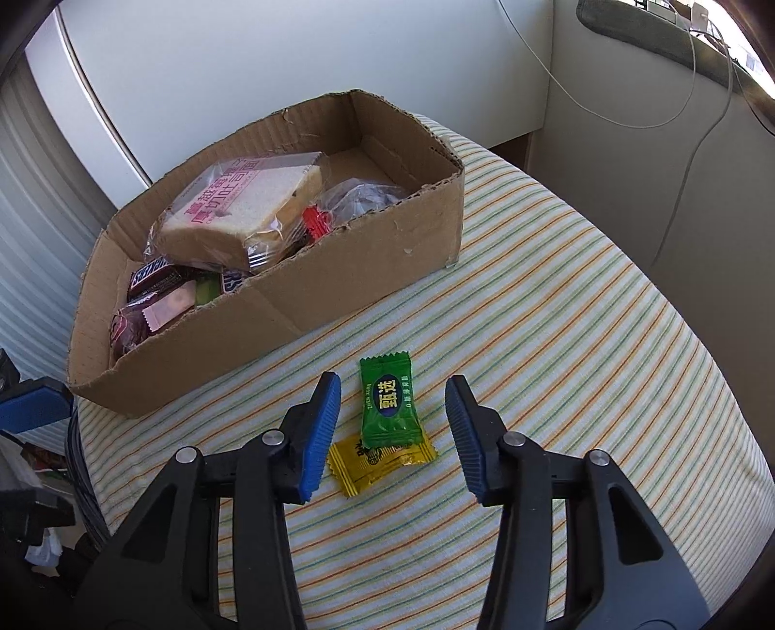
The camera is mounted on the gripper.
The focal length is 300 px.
Query: Can you estimate how wide the green candy located at x=391, y=423 actually is? Roughly is fine.
Result: roughly 2 cm
